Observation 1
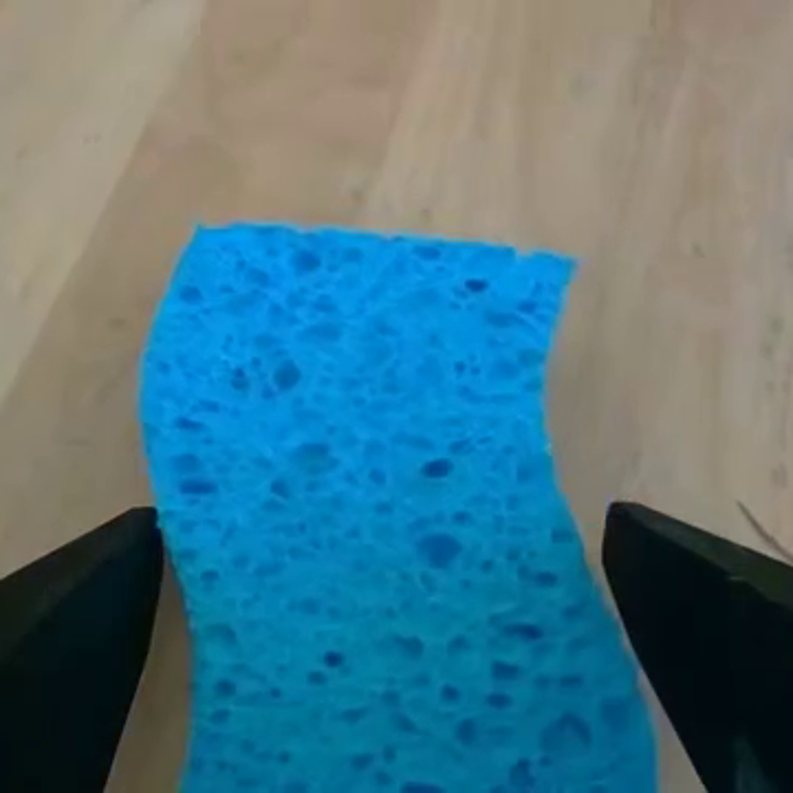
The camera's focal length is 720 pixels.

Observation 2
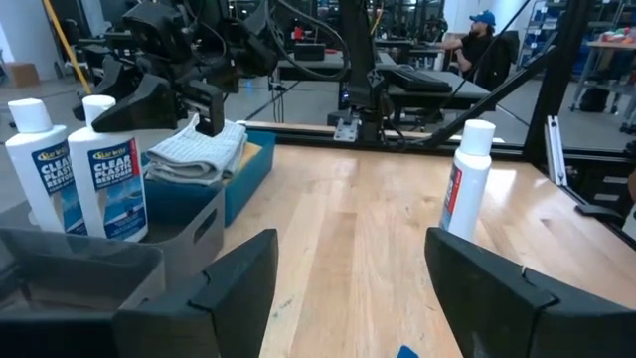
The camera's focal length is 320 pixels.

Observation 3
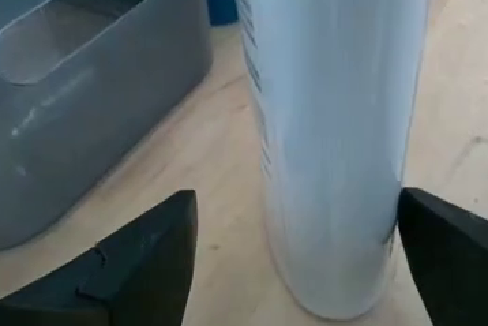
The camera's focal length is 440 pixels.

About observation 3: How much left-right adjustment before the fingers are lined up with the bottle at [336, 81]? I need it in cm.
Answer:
Right: 0.3 cm
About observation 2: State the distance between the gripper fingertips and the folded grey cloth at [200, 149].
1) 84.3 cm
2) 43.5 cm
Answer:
2
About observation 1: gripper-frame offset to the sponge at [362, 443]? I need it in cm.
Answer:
Left: 0.3 cm / up: 1.5 cm / back: 0.1 cm
